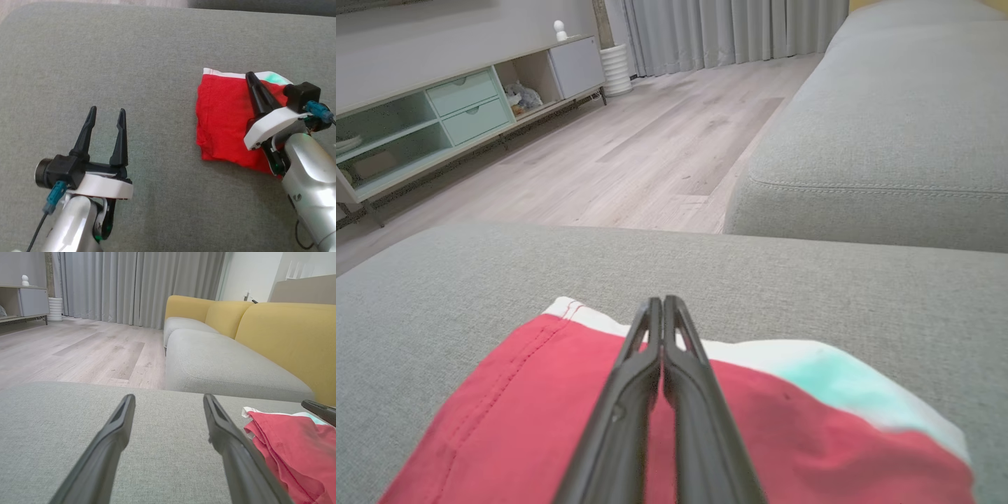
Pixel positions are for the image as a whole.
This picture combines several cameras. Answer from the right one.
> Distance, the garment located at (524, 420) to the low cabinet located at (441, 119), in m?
2.11 m.
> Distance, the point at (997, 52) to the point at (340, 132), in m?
2.36 m.
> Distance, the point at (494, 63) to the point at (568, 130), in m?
0.56 m.
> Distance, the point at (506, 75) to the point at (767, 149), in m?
2.46 m.
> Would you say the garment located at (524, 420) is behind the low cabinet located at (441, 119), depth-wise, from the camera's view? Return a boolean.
False
